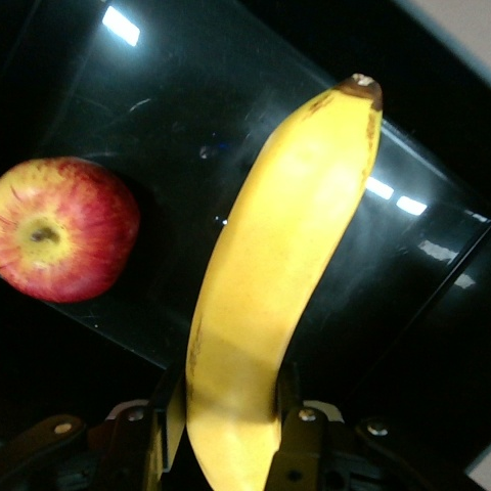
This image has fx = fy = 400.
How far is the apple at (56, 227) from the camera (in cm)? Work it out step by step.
Actual span ~ 7.0 cm
Endpoints: (27, 293), (86, 161)
Apparent span = sqrt((86 - 27)**2 + (293 - 161)**2) = 145 px
Depth = focal length * actual span / apparent span = 400 * 7.0 / 145 = 19.3 cm
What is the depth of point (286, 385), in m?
0.14
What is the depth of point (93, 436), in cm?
11.4
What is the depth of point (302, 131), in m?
0.12
